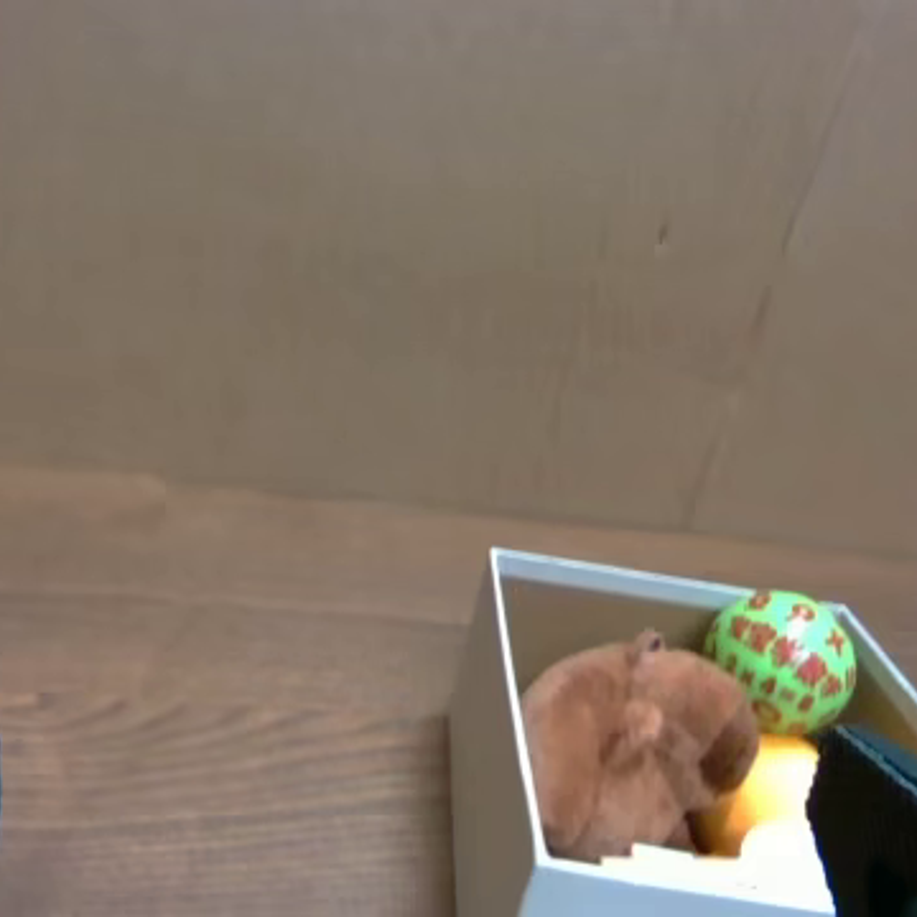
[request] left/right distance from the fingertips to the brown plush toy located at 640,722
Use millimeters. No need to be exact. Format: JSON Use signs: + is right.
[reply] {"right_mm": 89}
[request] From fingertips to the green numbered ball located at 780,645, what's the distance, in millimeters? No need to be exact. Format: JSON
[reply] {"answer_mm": 316}
